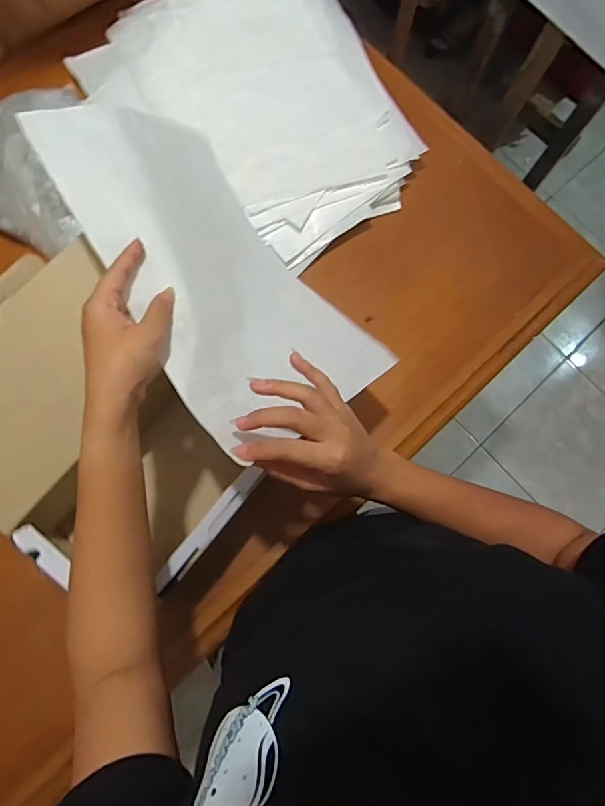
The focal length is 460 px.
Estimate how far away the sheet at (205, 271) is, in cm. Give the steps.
Opposite edges: (87, 104), (346, 399)
Actual span ≈ 36.0 cm
Span in pixels = √((346 − 87)² + (399 − 104)²) = 393 px
Distance from the camera = focal length × actual span / span in pixels = 460 × 36.0 / 393 = 42.1 cm
